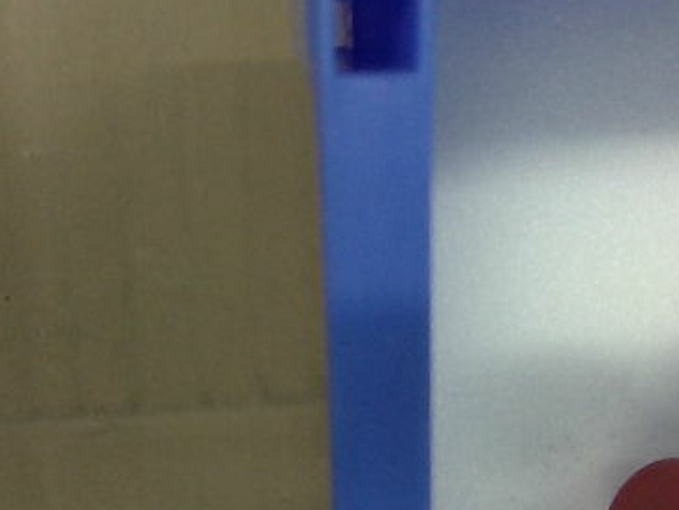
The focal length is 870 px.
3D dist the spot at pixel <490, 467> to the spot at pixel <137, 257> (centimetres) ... 13.9
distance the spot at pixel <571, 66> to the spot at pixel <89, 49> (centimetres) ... 14.8
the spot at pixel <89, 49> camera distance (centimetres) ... 26.2
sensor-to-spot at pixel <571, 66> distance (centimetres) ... 27.2
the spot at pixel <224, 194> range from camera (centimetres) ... 27.4
